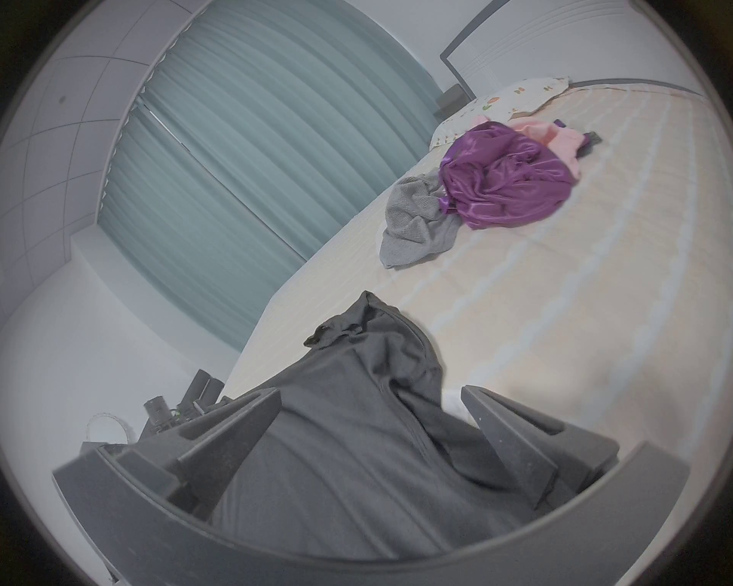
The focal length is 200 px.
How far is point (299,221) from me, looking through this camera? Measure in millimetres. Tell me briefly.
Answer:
The z-distance from the camera to point (299,221) is 1490 mm.
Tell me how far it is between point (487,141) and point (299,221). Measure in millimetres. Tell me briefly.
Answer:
The distance of point (487,141) from point (299,221) is about 1514 mm.
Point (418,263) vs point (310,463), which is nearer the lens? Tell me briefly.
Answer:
Between point (310,463) and point (418,263), the nearer to the camera turns out to be point (310,463).
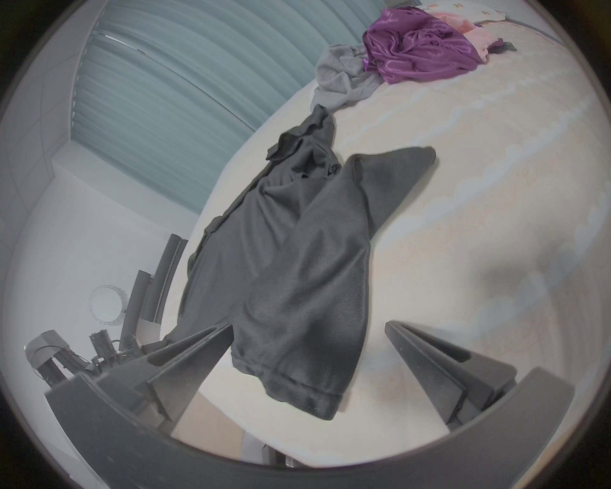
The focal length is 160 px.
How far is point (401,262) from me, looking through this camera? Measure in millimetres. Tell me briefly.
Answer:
The z-distance from the camera to point (401,262) is 100 mm.
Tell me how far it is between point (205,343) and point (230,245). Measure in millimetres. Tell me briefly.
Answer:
The distance of point (205,343) from point (230,245) is about 255 mm.
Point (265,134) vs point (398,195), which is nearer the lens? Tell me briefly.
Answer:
Between point (398,195) and point (265,134), the nearer to the camera turns out to be point (398,195).
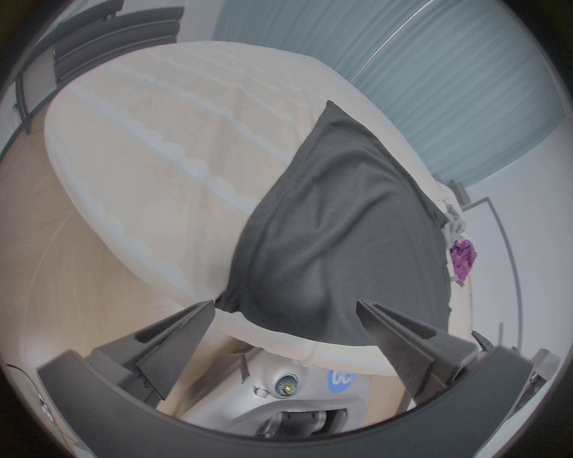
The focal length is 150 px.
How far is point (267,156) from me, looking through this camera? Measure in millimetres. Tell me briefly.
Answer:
The z-distance from the camera to point (267,156) is 152 mm.
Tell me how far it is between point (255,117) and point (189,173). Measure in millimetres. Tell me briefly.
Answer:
The distance of point (255,117) from point (189,173) is about 119 mm.
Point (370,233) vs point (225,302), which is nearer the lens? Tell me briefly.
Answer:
Between point (225,302) and point (370,233), the nearer to the camera turns out to be point (225,302).
